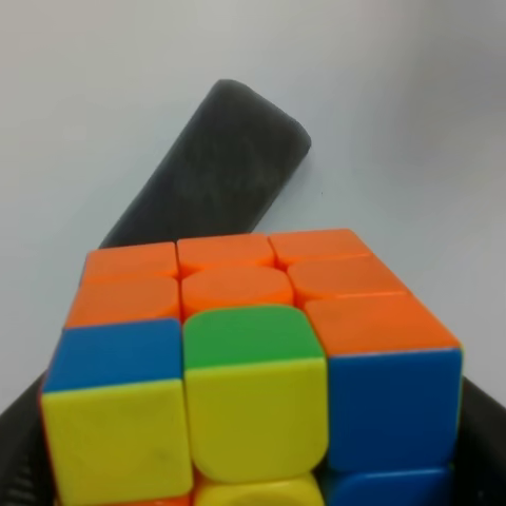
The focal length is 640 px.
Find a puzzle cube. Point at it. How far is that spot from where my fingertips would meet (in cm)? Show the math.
Where the fingertips would meet: at (244, 403), depth ≈ 12.0 cm
Puzzle cube: at (395, 361), depth ≈ 8.2 cm
Ahead = object depth - fingertip depth = 8.2 - 12.0 = -3.8 cm
Right of the fingertips ≈ 1.8 cm
Down from the fingertips ≈ -1.4 cm
Straight-line distance = √(ahead² + right² + down²) = √((-3.8)² + 1.8² + (-1.4)²) = 4.4 cm
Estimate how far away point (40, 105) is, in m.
0.34
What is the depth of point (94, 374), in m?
0.08
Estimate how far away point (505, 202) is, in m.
0.33
